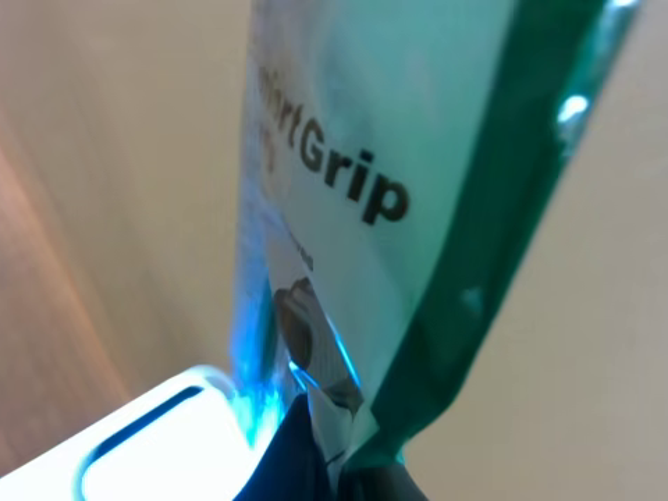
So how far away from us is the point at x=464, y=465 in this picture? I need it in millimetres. Maybe 291 millimetres.
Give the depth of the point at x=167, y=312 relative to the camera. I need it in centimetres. It's roughly 31.5 centimetres from the lens.
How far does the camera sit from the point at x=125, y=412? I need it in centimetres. It's roughly 21.2 centimetres from the lens.
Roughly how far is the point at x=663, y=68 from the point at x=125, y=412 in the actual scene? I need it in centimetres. Just about 34.3 centimetres.
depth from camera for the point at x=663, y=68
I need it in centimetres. Depth: 25.8 centimetres.
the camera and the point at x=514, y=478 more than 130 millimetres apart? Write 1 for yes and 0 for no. 1
